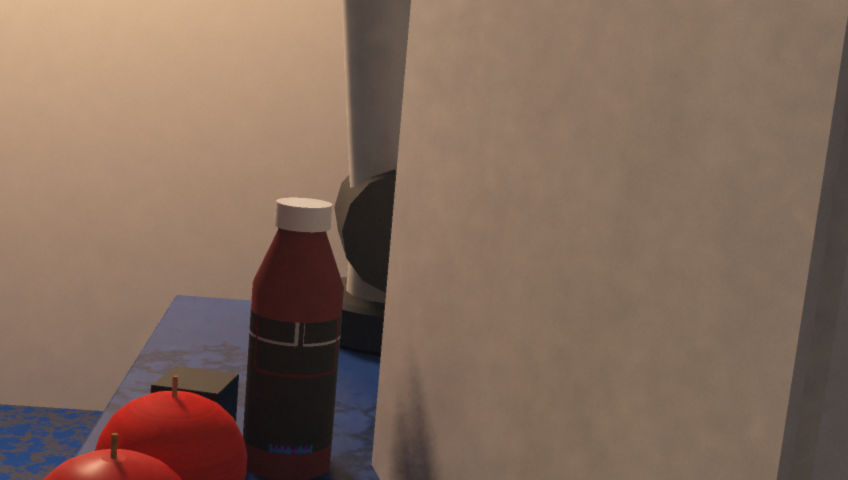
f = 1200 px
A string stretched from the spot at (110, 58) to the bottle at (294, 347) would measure 89 inches.
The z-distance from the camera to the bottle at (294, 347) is 25 inches.
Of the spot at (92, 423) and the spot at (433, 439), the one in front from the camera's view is the spot at (433, 439).
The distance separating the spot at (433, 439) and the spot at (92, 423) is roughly 95 inches.
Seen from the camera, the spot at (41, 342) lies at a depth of 113 inches.
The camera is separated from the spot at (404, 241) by 25 inches.
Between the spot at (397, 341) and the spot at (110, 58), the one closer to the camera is the spot at (397, 341).
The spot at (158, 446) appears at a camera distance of 21 inches.
